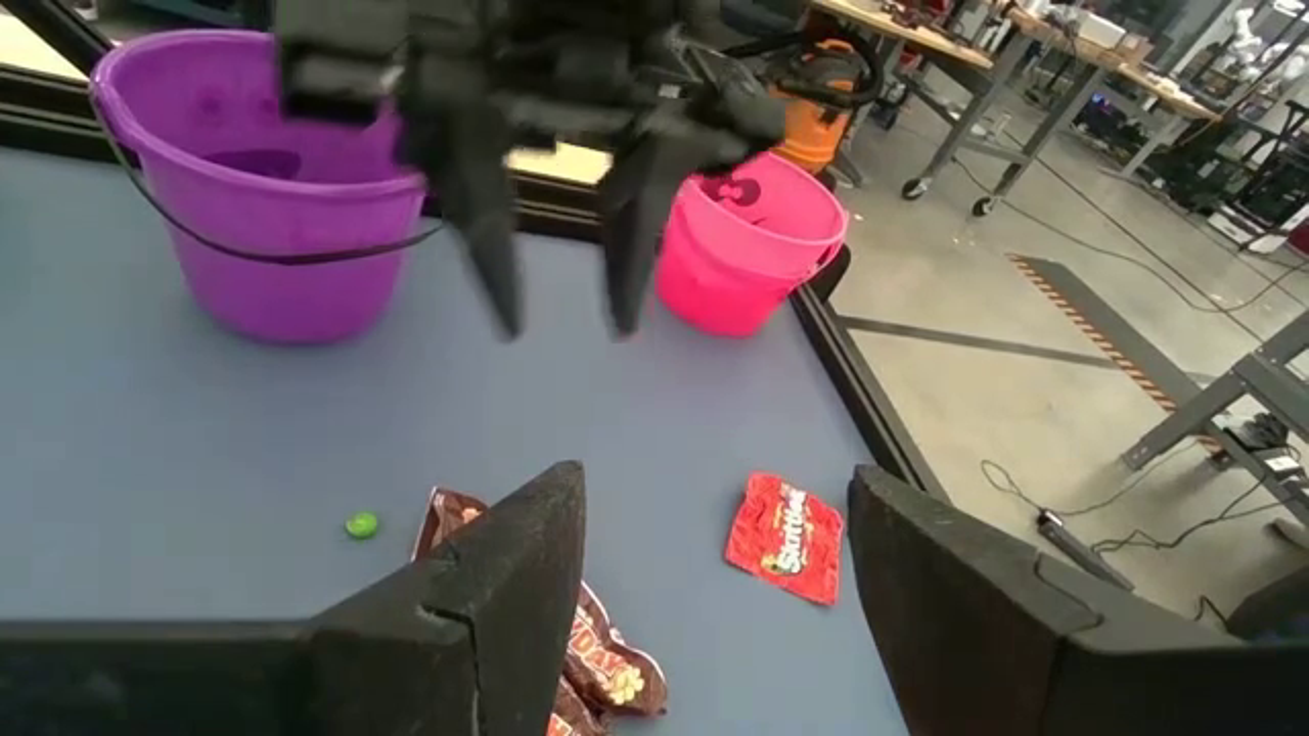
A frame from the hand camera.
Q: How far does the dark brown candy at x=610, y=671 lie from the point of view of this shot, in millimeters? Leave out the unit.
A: 309
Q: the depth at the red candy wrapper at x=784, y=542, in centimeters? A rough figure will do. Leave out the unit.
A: 42
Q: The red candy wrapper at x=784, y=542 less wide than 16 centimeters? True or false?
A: True
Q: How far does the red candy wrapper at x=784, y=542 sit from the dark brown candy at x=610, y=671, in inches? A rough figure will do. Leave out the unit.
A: 6
